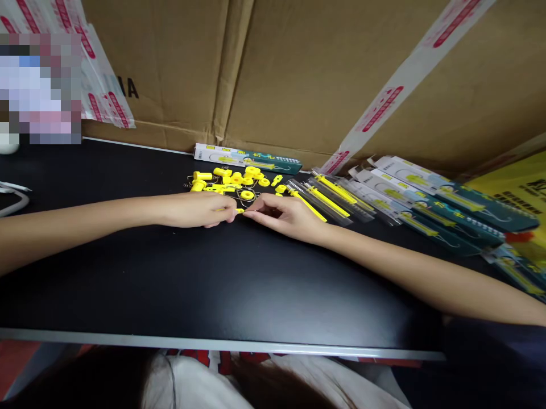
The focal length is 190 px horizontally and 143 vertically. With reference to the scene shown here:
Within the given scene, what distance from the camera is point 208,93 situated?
285 mm

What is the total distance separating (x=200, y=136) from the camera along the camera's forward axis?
13.50 inches

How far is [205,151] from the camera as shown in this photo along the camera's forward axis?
0.346 m

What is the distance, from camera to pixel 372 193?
16.83 inches

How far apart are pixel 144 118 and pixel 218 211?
0.278 meters

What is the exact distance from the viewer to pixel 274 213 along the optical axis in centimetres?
30.3

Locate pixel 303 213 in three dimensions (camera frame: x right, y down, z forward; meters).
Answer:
(0.036, 0.016, 0.259)

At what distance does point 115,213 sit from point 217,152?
0.268m

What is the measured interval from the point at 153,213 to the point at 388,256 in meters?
0.279

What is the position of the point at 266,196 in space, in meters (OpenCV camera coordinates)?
(-0.010, -0.013, 0.251)

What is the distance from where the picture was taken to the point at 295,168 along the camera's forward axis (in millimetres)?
421

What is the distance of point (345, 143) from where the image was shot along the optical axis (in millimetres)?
417

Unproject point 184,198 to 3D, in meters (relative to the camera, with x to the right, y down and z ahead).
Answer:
(-0.094, -0.009, 0.183)

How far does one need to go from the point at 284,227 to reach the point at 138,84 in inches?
14.16

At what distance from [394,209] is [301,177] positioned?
7.21 inches

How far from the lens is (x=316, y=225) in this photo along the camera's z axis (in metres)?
0.267

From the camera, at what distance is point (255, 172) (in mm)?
363
